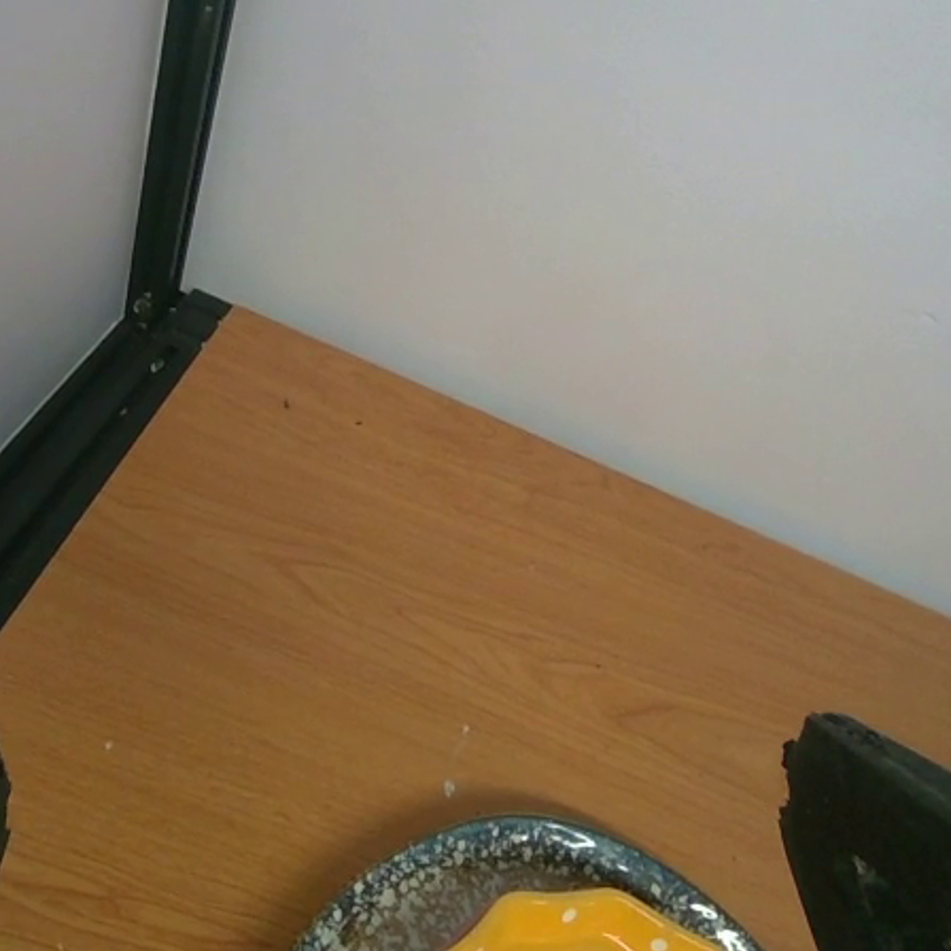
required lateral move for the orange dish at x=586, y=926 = Right
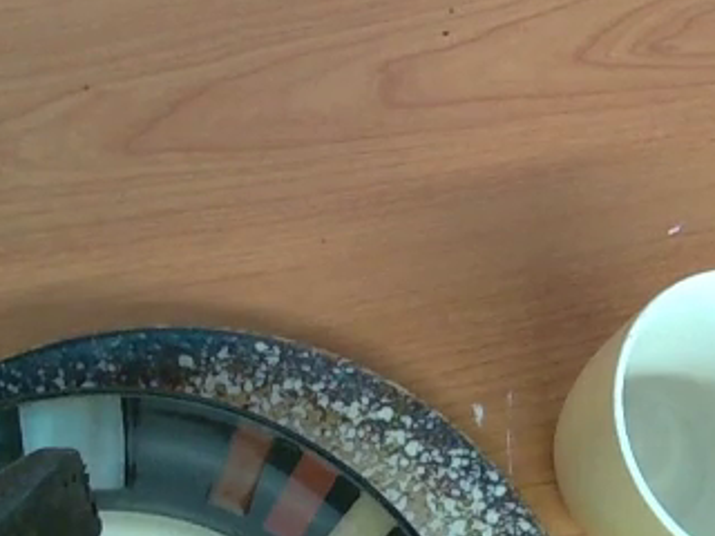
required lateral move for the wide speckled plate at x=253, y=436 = Left
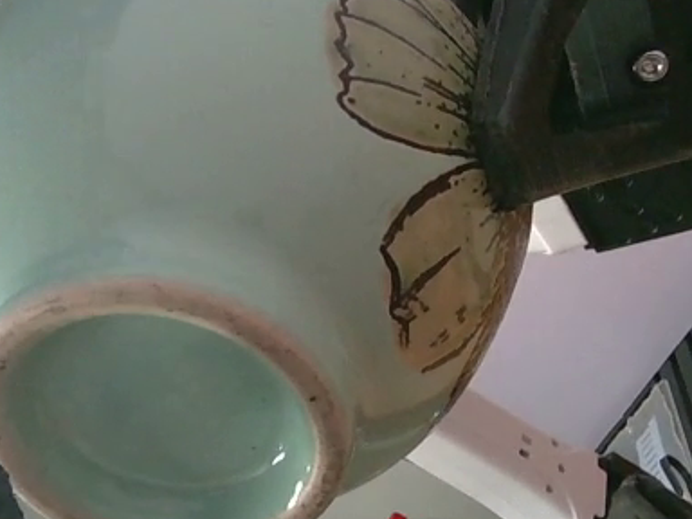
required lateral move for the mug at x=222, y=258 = Left
